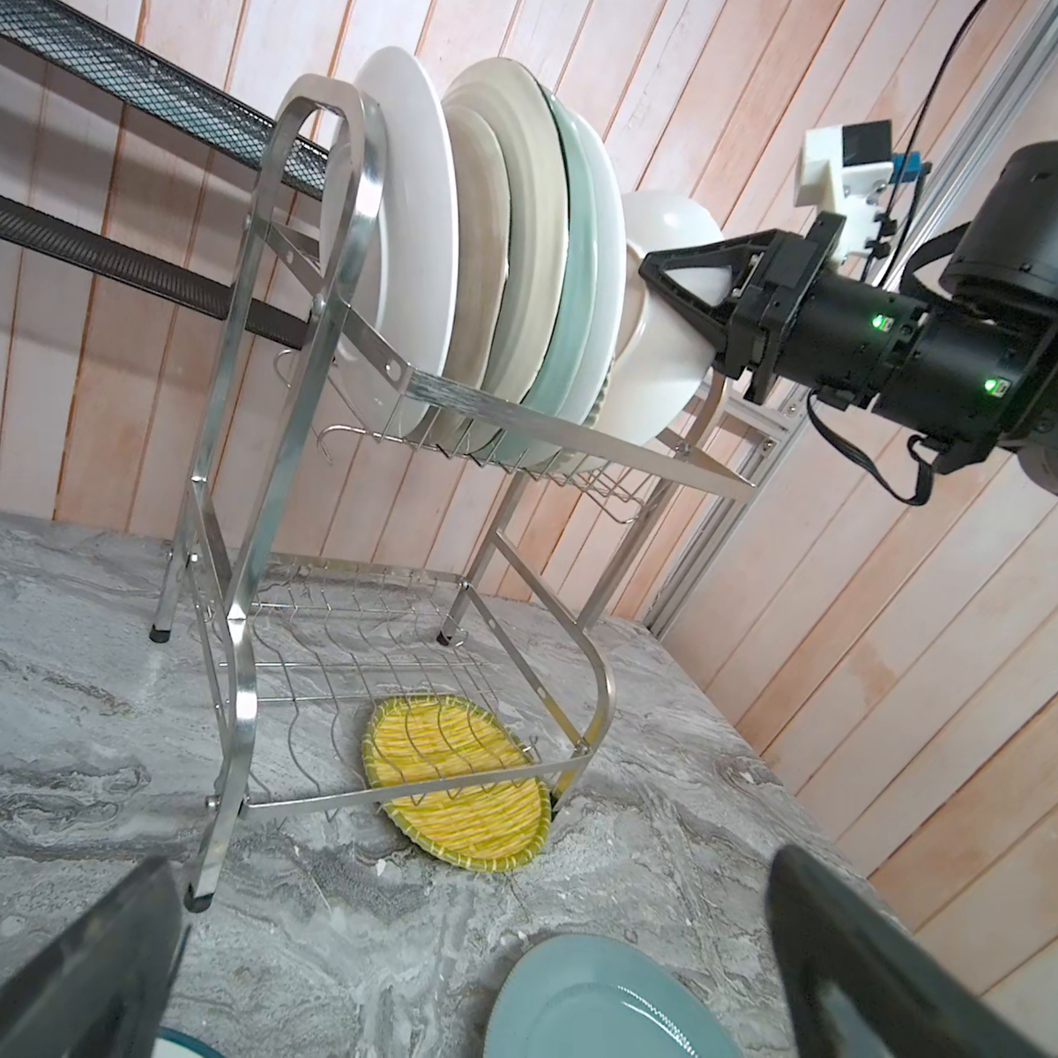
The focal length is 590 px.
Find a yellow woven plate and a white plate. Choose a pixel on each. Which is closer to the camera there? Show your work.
Yellow woven plate: pixel (432, 736), depth ≈ 54.4 cm
White plate: pixel (497, 90), depth ≈ 29.5 cm
Comparison: 29.5 < 54.4
Closer: white plate
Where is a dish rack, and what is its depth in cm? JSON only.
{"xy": [321, 637], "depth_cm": 61.8}
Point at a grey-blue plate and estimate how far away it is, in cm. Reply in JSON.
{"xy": [585, 1001], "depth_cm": 41.2}
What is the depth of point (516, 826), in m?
0.51
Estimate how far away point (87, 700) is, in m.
0.44
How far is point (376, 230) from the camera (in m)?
0.28
